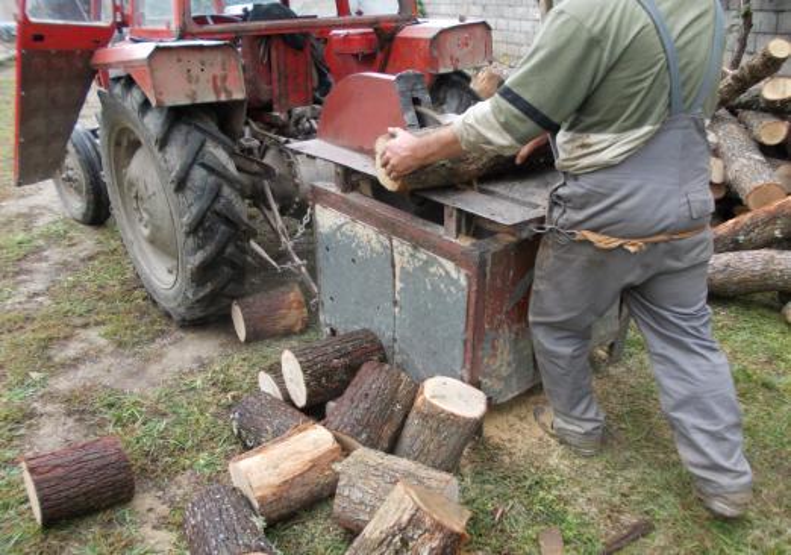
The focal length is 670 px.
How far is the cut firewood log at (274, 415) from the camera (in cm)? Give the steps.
Opposite edges: (242, 445), (302, 412)
True size ≈ 27.1 cm
Size in pixels = √((302 - 242)² + (445 - 412)²) = 68 px
Depth = focal length × true size / size in pixels = 670 × 27.1 / 68 = 267.0 cm
